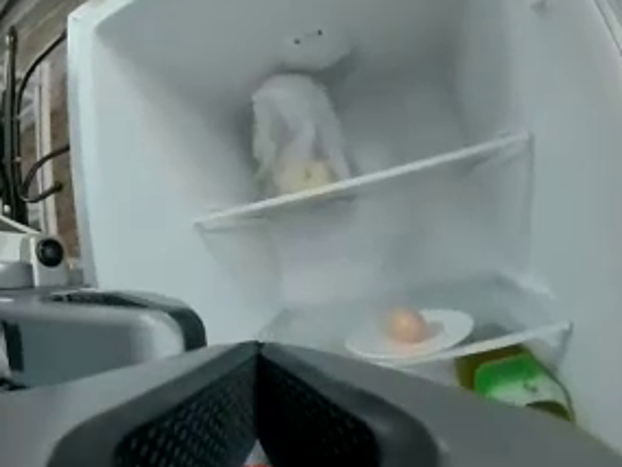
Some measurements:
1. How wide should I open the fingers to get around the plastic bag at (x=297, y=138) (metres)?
0.13 metres.
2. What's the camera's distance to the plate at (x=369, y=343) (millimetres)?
360 millimetres.
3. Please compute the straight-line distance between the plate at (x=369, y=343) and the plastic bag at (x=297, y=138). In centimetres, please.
29 centimetres.
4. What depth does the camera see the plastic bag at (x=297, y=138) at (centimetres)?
48 centimetres.
